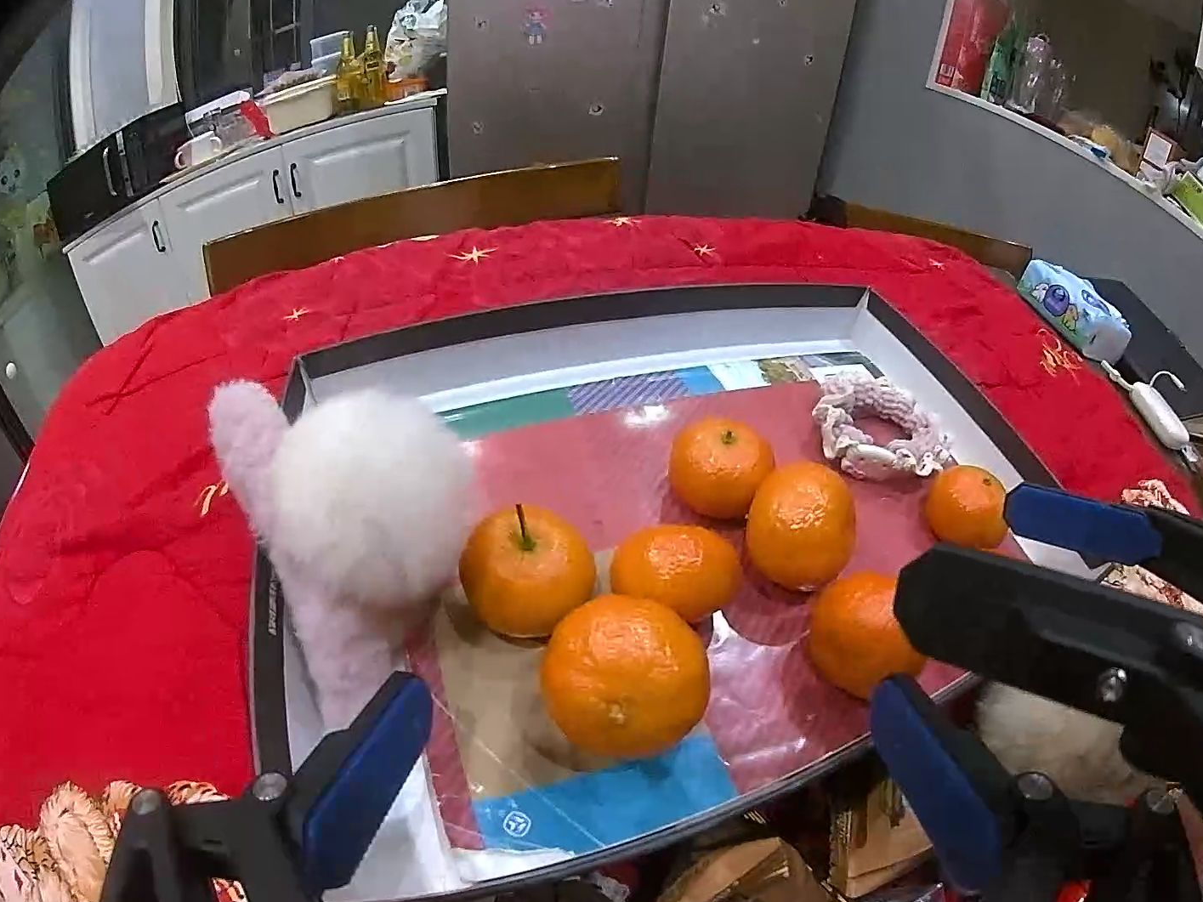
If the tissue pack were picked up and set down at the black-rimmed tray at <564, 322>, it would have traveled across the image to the left.
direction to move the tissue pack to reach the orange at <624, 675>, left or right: left
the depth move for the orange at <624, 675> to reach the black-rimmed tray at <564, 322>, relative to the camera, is farther
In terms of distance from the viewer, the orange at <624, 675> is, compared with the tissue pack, closer.
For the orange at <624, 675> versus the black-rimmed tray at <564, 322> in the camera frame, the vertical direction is down.
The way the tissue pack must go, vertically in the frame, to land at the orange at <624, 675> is down.
